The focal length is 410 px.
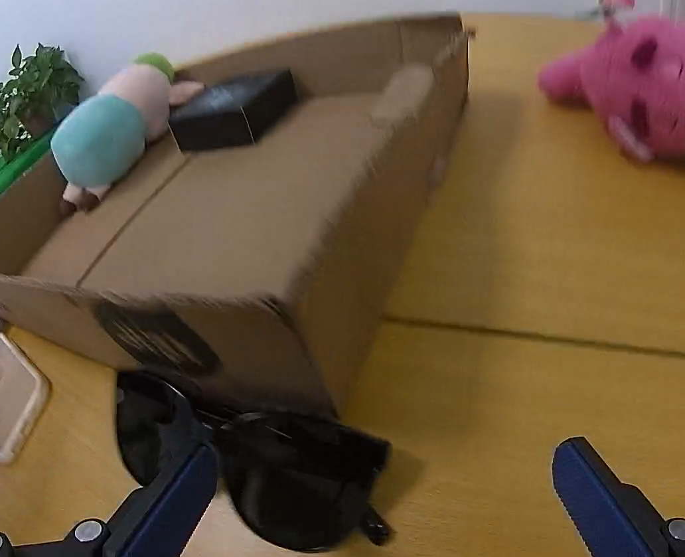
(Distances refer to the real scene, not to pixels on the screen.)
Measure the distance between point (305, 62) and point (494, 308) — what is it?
36.3 centimetres

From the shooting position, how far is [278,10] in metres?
0.811

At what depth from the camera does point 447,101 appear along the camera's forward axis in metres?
0.255

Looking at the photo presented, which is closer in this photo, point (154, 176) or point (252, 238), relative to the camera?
point (252, 238)

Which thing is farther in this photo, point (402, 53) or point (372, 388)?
point (402, 53)

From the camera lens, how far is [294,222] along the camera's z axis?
249 mm

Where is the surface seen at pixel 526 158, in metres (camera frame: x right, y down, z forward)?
(0.119, -0.083, 0.246)

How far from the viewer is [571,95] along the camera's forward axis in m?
0.296

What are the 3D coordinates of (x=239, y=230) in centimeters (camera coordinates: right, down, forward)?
(-6.7, -3.2, 25.9)

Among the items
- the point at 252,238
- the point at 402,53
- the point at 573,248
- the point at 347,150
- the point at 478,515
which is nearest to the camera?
the point at 478,515

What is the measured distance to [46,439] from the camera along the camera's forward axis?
18.9cm

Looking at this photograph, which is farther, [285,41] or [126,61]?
[126,61]

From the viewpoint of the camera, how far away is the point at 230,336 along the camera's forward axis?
11.5 centimetres

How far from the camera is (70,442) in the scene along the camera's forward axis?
184 millimetres

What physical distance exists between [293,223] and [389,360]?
11.5 centimetres

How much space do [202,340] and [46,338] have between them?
0.732ft

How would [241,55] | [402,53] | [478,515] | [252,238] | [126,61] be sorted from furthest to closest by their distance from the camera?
[126,61] → [241,55] → [402,53] → [252,238] → [478,515]

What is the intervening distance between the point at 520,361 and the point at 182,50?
1.165m

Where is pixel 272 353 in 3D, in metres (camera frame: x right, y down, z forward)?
(-0.021, 0.022, 0.117)

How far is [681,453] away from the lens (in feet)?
0.344

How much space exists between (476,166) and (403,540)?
221mm

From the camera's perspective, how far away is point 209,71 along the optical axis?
1.483 ft

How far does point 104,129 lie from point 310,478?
16.46 inches
